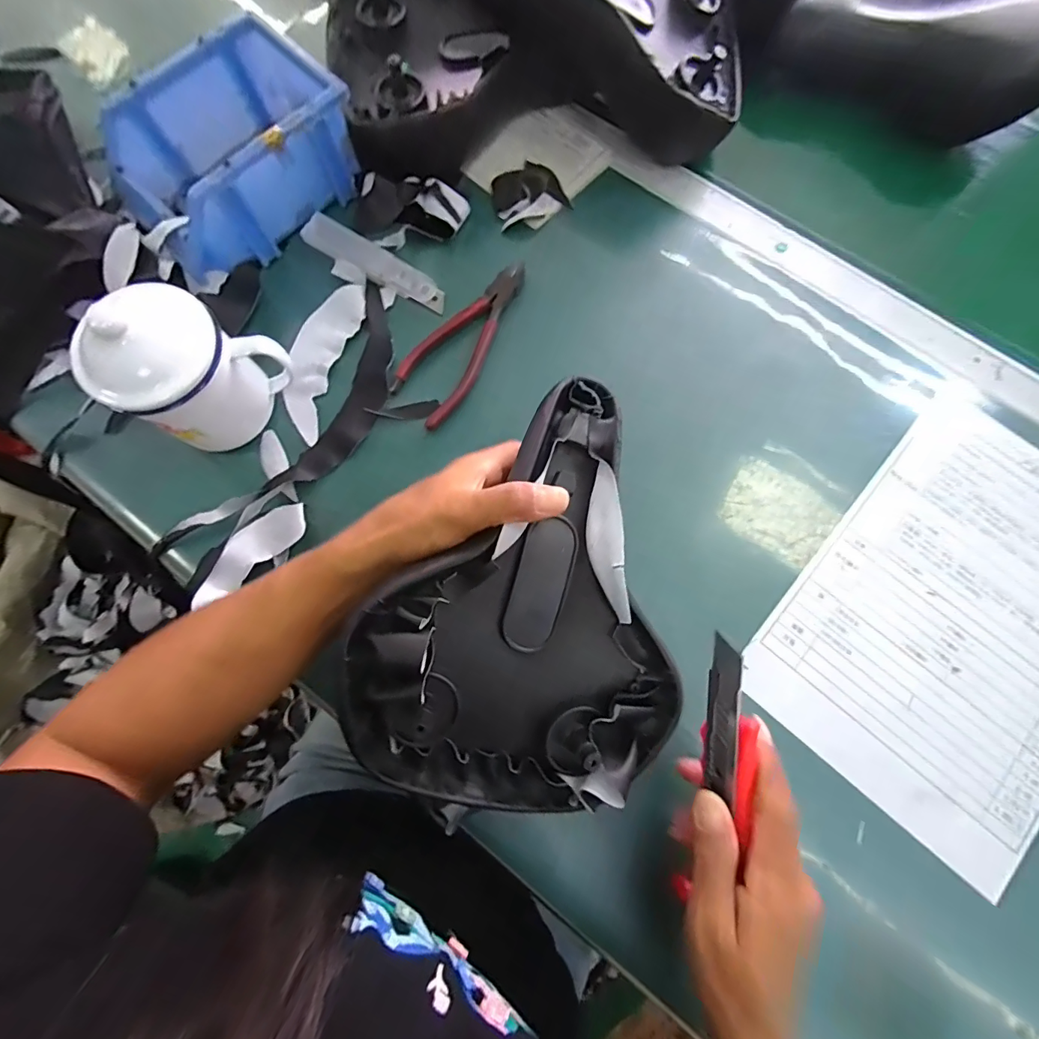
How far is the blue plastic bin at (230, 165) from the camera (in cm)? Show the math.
Opposite edges: (142, 226), (333, 74)
Actual size across the view ≈ 19.5 cm
Size in the image = √((333 − 142)² + (226 − 74)²) = 244 px
Focal length ≈ 470 px
Depth = focal length × actual size / size in the image = 470 × 19.5 / 244 = 37.6 cm
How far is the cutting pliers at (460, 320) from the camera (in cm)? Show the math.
Opposite edges: (513, 264), (395, 393)
Actual size across the view ≈ 14.0 cm
Size in the image = √((513 − 395)² + (393 − 264)²) = 175 px
Depth = focal length × actual size / size in the image = 470 × 14.0 / 175 = 37.6 cm
